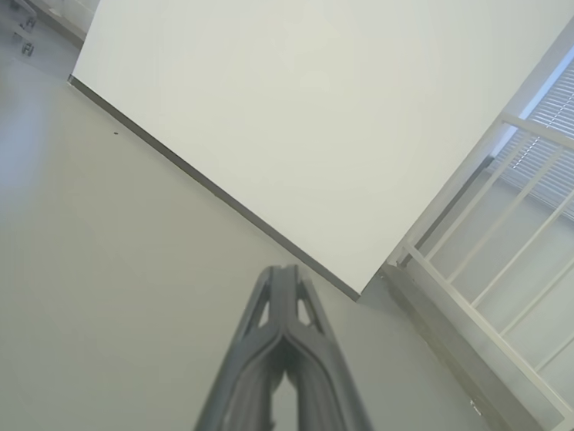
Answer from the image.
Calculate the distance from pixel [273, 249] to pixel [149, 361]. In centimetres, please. 78.3 cm
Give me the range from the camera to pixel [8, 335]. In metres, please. 0.644 m
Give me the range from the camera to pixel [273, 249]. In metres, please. 1.495 m
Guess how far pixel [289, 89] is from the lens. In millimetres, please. 1455 mm
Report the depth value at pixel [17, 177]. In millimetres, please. 1014 mm
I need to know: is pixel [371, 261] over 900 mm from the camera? Yes
